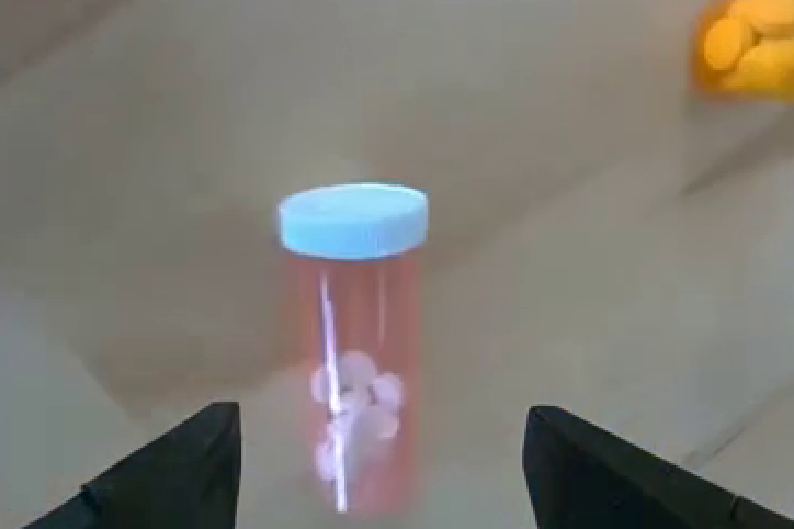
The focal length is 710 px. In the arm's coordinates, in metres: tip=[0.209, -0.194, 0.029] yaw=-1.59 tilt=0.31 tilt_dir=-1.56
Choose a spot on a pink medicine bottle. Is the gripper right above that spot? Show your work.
Pink medicine bottle: at (354, 224)
Spot straight below the gripper: (314, 338)
Error right in the image ≈ 0.003 m
Error up in the image ≈ 0.027 m
Image right, in the arm's axes = (cos(yaw), sin(yaw)) = (cos(-1.59), sin(-1.59)) = (-0.019, -1.000)
Image up, in the arm's axes = (-sin(yaw), cos(yaw)) = (1.000, -0.019)
Move = error right × image right + error up × image up = 0.003 × (-0.019, -1.000) + 0.027 × (1.000, -0.019) = (0.027, -0.004) m
New position = tip + move = (0.209, -0.194) + (0.027, -0.004) = (0.236, -0.198) m
Length of the move = √(0.027² + (-0.004)²) = 0.027 m
Lined up (within 0.02 m)? 0.027 ≥ 0.02, so no
